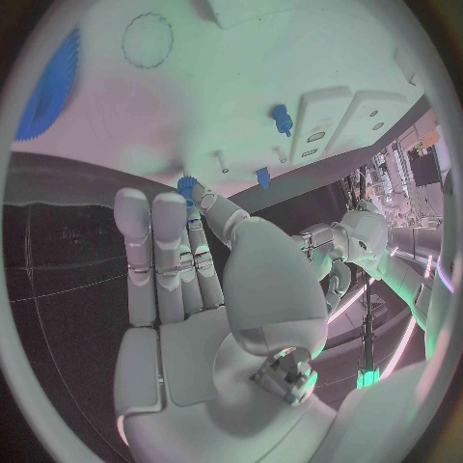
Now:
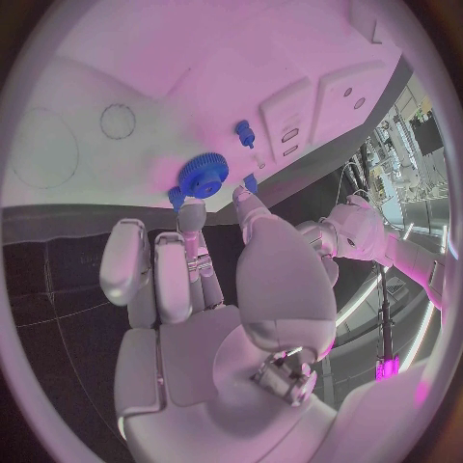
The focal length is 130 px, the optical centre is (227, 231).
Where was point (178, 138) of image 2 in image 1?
[213, 97]
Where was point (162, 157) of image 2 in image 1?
[185, 116]
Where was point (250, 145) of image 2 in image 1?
[287, 132]
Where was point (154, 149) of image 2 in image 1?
[180, 101]
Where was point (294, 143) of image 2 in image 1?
[315, 146]
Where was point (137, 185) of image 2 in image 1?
[143, 146]
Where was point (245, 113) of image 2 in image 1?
[286, 98]
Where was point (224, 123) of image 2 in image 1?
[264, 100]
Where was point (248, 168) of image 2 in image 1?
[265, 160]
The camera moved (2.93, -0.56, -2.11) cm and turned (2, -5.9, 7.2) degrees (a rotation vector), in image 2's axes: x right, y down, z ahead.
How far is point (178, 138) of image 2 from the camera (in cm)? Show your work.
Same point in image 1: (213, 97)
Lens distortion: too large to triangulate
Estimated depth ≈ 9.3 cm
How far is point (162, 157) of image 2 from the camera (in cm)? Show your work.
Same point in image 1: (185, 116)
Lens distortion: too large to triangulate
Estimated depth ≈ 10.2 cm
